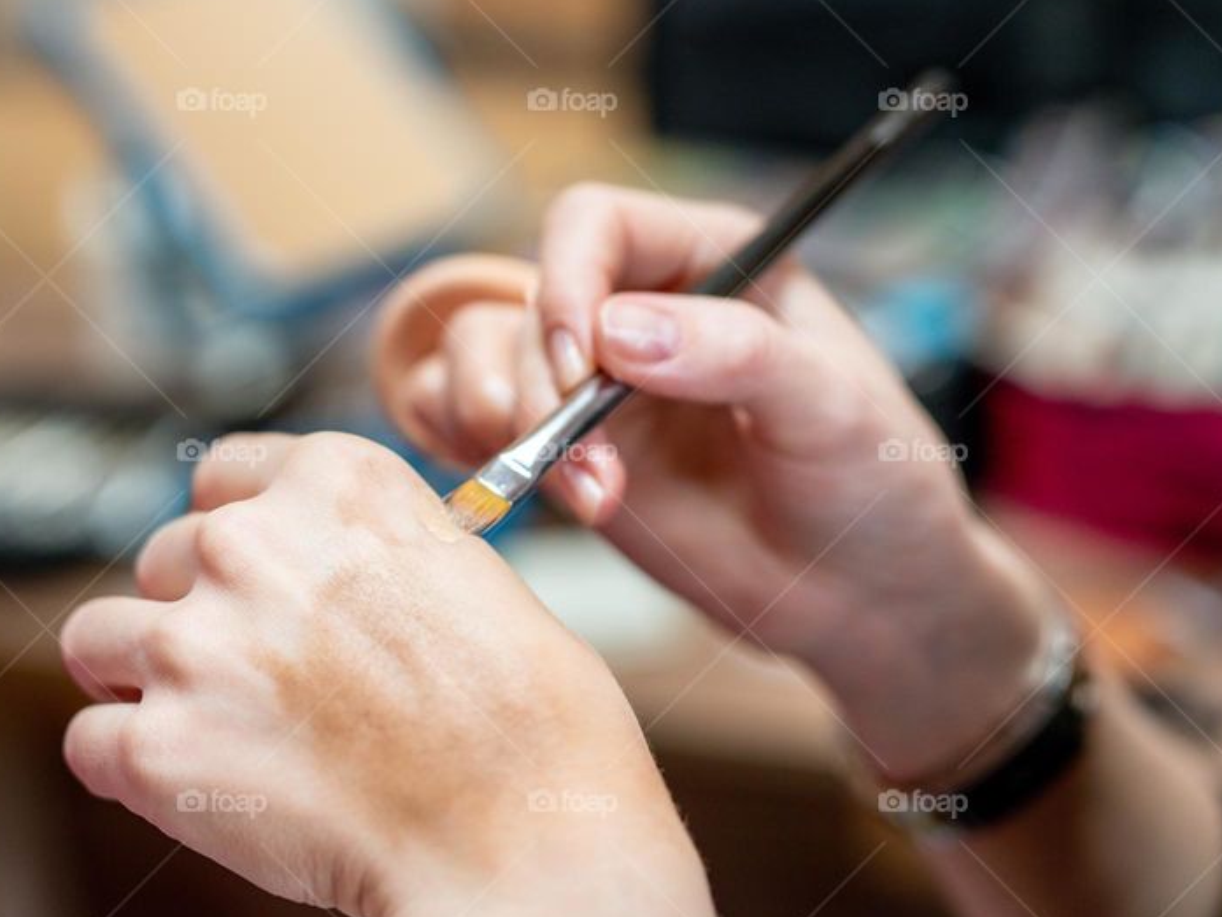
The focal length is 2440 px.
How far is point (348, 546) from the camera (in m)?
0.435
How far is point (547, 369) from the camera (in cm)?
51.5
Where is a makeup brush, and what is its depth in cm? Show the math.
Location: (719, 283)
Endpoints: (460, 525), (951, 76)
Span in the image = √((951 − 460)² + (525 − 76)²) = 665 px
Physical span ≈ 14.3 cm
Depth = focal length × physical span / span in the image = 2440 × 14.3 / 665 = 52.5 cm
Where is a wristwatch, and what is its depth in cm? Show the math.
Location: (1007, 754)
Endpoints: (917, 833), (1087, 679)
Span in the image = √((1087 − 917)² + (833 − 679)²) = 229 px
Physical span ≈ 5.4 cm
Depth = focal length × physical span / span in the image = 2440 × 5.4 / 229 = 57.5 cm
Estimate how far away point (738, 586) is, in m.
0.551
